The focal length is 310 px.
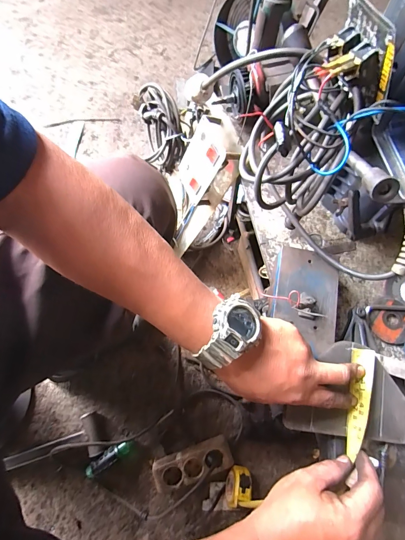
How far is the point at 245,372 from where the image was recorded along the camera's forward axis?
298 mm

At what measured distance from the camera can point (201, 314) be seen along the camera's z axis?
0.29 metres

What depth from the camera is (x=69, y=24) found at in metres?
1.05

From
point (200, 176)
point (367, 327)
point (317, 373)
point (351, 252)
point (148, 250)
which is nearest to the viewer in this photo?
point (148, 250)

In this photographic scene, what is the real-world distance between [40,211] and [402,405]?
0.42m

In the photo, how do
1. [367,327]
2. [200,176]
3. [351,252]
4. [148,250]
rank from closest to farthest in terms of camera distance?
[148,250], [367,327], [351,252], [200,176]

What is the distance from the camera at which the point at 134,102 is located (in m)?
0.62

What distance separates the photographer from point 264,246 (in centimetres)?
47.9

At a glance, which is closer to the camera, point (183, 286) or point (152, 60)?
point (183, 286)

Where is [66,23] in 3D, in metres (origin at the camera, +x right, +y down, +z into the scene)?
(-0.436, -0.789, 1.053)

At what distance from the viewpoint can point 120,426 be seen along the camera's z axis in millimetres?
661

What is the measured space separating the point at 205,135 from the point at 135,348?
477mm

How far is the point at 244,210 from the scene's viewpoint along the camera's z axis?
70.8 cm

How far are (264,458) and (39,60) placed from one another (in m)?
1.28

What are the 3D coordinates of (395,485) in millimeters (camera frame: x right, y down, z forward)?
(223, 249, 338)

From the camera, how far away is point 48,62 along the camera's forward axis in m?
1.00

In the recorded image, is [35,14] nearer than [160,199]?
No

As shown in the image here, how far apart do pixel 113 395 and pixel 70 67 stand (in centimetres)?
97.4

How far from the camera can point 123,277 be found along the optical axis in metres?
0.27

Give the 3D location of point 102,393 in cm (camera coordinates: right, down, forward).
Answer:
(-22.3, 27.7, 68.5)

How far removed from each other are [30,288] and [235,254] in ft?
1.74

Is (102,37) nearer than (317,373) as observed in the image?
No

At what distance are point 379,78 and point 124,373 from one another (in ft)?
2.19
